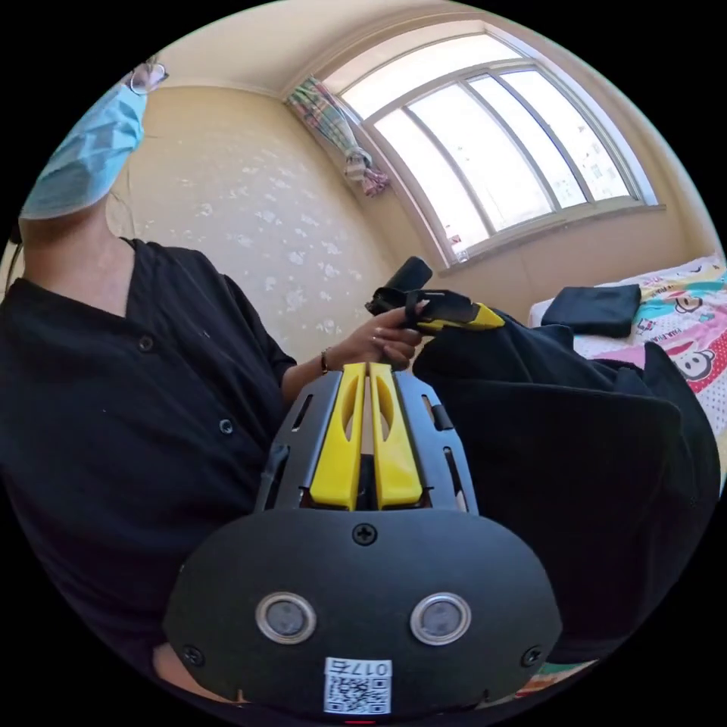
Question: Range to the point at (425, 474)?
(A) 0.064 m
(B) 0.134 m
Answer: (A)

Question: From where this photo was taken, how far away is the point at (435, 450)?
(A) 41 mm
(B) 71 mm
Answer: (B)

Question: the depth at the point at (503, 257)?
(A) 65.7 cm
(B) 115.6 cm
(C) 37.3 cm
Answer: (B)

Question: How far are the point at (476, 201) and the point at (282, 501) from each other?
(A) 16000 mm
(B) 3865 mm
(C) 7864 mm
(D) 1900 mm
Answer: (D)

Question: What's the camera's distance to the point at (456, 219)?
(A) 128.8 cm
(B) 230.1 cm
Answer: (A)

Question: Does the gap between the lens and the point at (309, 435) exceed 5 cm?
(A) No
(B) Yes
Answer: (B)

